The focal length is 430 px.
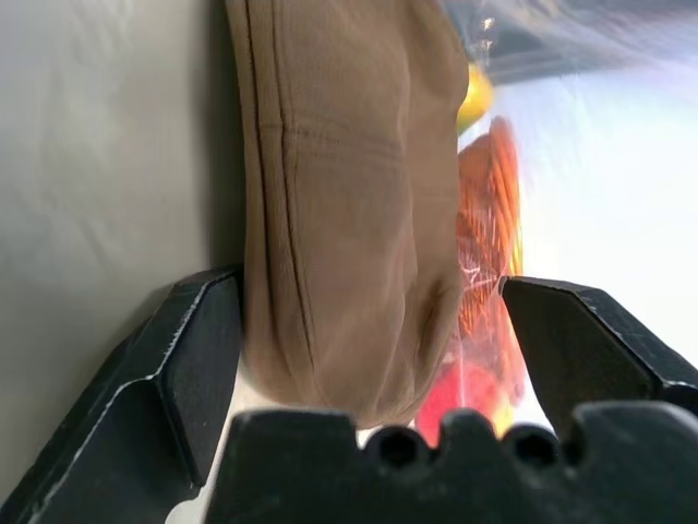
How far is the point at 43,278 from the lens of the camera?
7.0 cm

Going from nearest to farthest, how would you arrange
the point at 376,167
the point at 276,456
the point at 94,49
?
the point at 276,456
the point at 94,49
the point at 376,167

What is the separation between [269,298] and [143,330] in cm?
2.8

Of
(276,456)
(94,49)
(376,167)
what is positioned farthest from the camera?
(376,167)

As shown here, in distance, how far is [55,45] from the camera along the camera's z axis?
2.84 inches

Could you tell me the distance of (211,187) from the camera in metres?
0.097

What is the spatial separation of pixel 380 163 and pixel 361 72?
0.077 feet

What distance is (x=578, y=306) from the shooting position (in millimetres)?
75

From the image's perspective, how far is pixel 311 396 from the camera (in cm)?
10.4

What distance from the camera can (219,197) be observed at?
0.320 ft

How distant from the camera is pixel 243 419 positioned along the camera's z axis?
54 millimetres

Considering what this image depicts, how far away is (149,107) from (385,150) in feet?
0.196

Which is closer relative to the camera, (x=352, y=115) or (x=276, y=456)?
(x=276, y=456)

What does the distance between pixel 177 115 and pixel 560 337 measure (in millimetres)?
89

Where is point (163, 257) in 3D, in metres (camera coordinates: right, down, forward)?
(-0.037, -0.001, 0.089)

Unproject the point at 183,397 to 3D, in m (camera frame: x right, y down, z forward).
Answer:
(-0.024, 0.020, 0.064)

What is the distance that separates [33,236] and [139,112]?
3.1 cm

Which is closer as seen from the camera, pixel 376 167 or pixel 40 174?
pixel 40 174

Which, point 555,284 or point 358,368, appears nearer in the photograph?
point 555,284

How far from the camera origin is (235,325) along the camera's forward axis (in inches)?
3.44

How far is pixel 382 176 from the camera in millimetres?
117

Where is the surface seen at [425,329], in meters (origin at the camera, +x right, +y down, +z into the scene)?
(0.039, 0.032, 0.203)

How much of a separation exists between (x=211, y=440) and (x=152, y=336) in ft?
0.075
